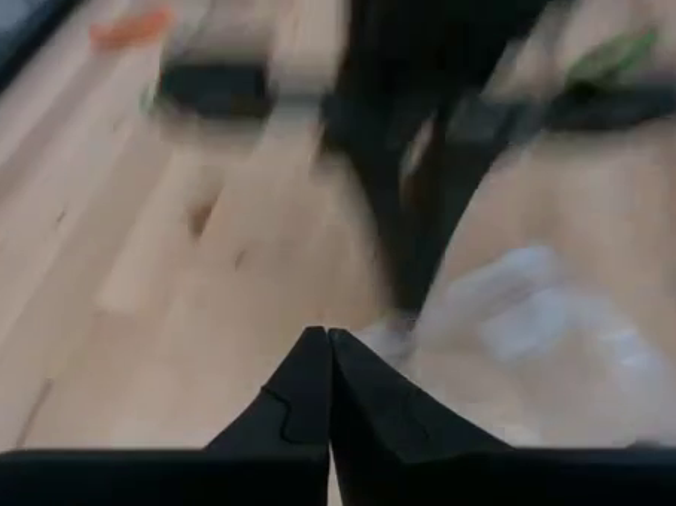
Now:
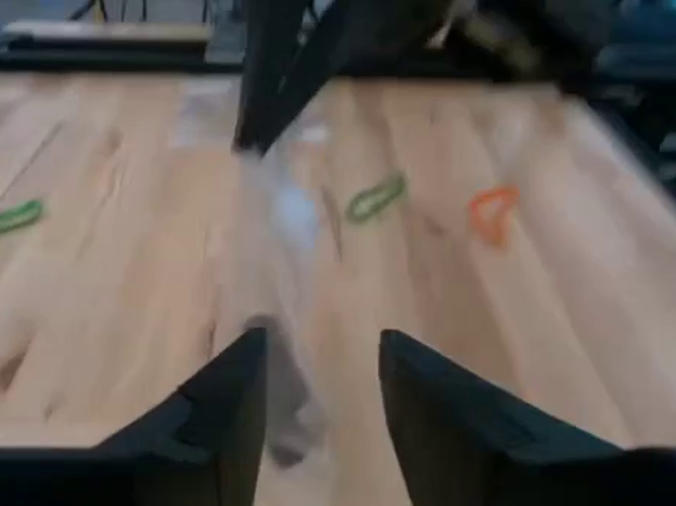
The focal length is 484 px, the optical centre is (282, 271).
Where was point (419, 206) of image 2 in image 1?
[672, 67]
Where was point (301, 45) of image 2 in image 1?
moved
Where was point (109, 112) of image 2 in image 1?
out of view
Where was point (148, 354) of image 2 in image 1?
[335, 214]
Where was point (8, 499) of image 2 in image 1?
on the gripper
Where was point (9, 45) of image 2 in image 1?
out of view
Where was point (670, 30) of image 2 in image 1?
out of view
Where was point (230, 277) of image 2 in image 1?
hidden
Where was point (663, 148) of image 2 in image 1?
out of view
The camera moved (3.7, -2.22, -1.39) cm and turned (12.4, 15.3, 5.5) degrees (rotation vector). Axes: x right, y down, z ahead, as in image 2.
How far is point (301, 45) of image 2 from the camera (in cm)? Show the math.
In image 1: it moved, so can't triangulate
Estimated depth ≈ 15.3 cm
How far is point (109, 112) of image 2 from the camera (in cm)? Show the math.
In image 1: out of view, so can't triangulate
Estimated depth ≈ 52.8 cm
